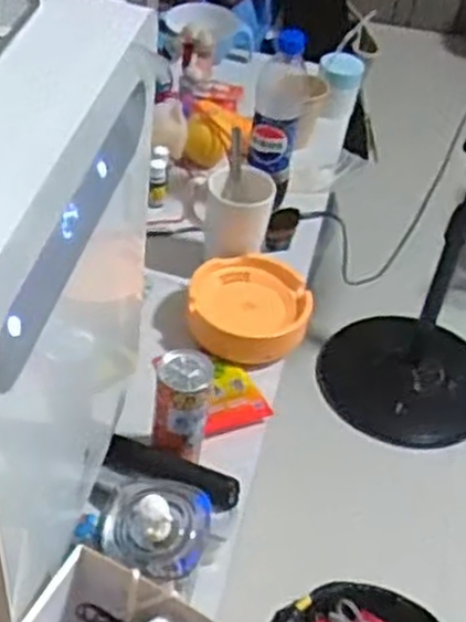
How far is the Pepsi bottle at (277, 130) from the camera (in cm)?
101.8
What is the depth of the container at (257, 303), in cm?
93.5
